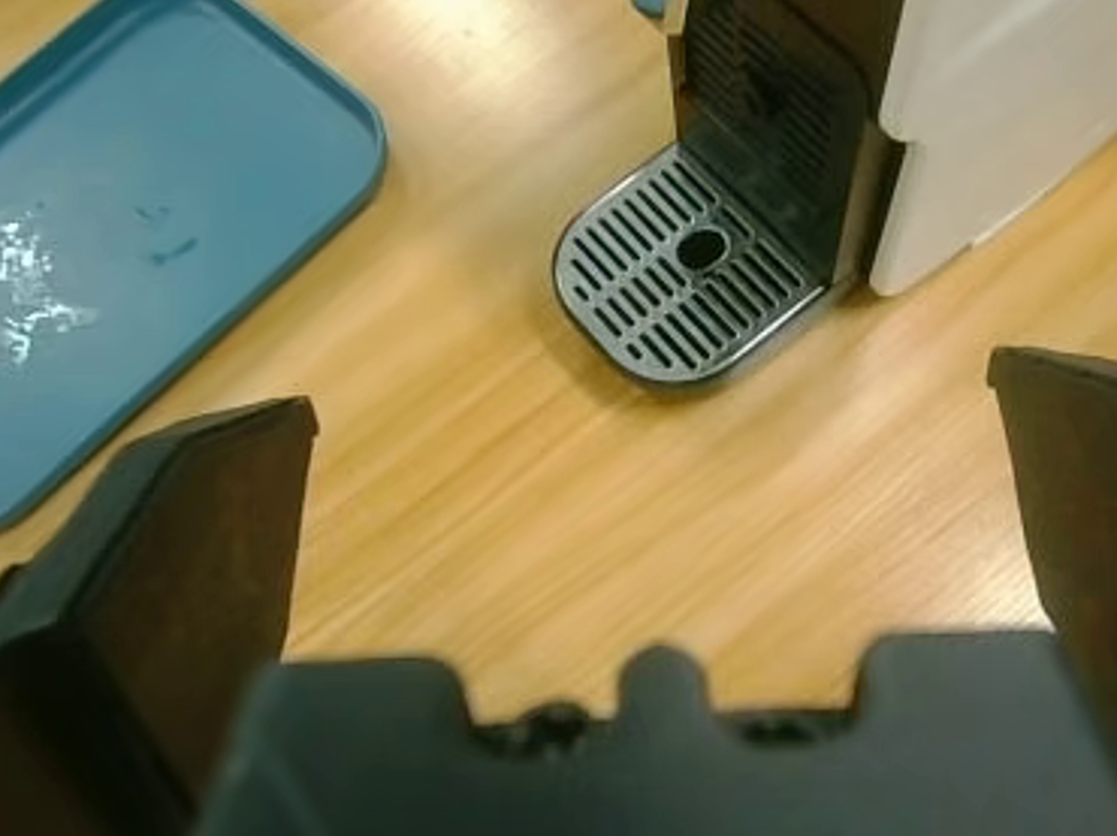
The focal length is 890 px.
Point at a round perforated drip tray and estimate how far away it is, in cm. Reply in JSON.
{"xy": [680, 285], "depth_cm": 31.8}
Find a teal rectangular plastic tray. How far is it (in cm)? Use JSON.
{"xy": [43, 267], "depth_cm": 36.6}
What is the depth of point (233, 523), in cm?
9.8
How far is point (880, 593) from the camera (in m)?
0.30
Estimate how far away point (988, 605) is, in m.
0.30
